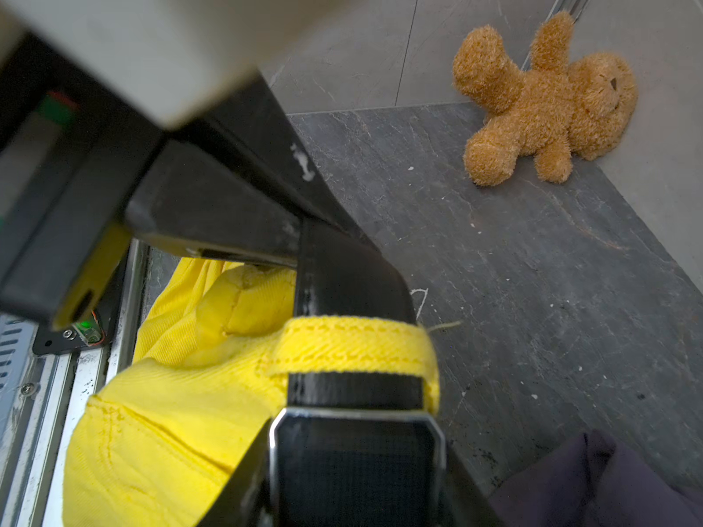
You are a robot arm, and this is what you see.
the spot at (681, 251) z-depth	413 mm
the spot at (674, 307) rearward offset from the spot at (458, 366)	52 mm
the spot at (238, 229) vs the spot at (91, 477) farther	the spot at (91, 477)
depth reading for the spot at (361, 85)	575 mm
